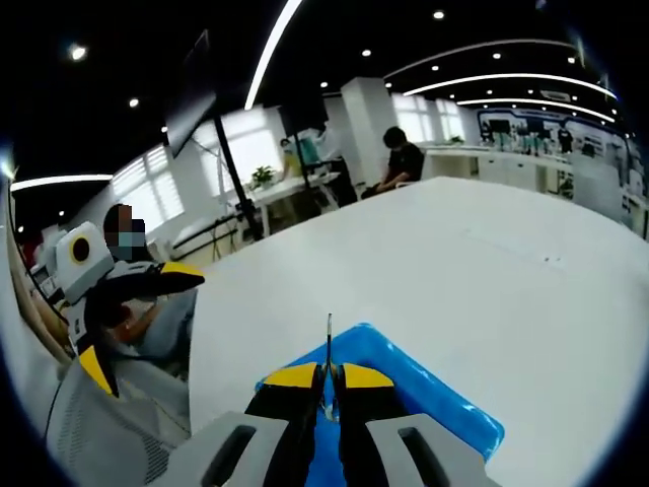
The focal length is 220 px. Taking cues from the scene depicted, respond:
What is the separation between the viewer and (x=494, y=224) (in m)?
0.394

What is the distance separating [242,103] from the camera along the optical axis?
3165 mm

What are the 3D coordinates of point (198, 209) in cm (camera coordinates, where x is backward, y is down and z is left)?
(-350.7, -97.3, 247.9)

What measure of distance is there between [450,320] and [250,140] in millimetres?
4374

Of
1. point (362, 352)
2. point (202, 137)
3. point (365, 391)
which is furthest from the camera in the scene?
point (202, 137)

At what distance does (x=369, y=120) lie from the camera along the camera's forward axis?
10.323 feet

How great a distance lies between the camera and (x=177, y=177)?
314.0 centimetres

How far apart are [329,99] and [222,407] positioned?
5168mm

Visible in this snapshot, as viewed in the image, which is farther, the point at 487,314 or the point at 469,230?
the point at 469,230

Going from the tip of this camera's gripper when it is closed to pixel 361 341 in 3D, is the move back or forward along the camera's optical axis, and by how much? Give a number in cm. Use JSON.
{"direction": "forward", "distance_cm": 6.7}

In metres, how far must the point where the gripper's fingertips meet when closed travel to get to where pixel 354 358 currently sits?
0.086

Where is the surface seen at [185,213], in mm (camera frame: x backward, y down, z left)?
(-3420, -901, 2749)

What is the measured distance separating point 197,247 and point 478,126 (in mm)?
8790

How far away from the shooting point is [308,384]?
7.8 centimetres

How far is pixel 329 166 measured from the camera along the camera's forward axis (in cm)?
219.1

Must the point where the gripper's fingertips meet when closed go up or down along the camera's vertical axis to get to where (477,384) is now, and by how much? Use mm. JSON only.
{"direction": "down", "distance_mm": 59}

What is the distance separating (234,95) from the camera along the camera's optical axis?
2783 mm

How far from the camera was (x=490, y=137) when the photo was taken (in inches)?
141.48

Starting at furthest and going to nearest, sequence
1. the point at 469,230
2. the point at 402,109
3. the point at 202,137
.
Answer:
1. the point at 402,109
2. the point at 202,137
3. the point at 469,230

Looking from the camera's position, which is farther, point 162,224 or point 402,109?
point 402,109

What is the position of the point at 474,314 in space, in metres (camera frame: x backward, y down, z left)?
(-0.220, 0.069, -0.187)

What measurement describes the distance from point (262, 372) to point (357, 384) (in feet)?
0.641

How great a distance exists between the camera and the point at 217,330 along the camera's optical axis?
0.323 meters

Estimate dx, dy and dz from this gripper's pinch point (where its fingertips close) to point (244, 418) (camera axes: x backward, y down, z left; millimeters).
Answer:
(75, -12, 30)

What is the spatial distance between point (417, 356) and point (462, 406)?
103 millimetres

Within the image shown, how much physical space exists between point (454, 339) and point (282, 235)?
57.6 centimetres

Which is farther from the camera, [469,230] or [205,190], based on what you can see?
[205,190]
